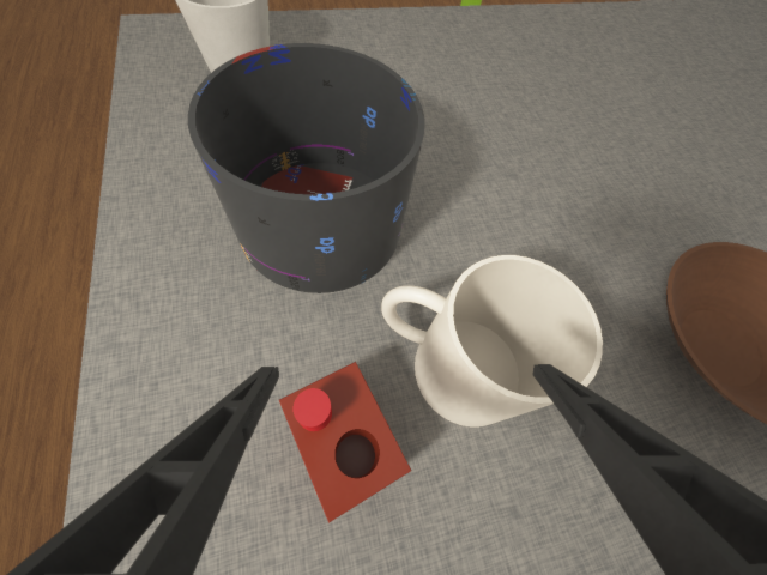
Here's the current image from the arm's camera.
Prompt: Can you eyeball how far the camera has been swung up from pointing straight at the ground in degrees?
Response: 28

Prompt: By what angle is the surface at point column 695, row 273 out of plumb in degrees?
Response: 46

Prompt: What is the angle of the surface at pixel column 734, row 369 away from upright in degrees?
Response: 90

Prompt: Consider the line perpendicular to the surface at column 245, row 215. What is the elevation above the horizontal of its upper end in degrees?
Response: 0

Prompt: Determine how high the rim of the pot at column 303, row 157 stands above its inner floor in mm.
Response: 112

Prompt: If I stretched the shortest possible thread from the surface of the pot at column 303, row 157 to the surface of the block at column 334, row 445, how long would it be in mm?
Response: 76

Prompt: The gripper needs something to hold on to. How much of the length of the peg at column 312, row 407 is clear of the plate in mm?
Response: 23

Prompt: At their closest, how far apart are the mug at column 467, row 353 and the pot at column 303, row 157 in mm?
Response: 42

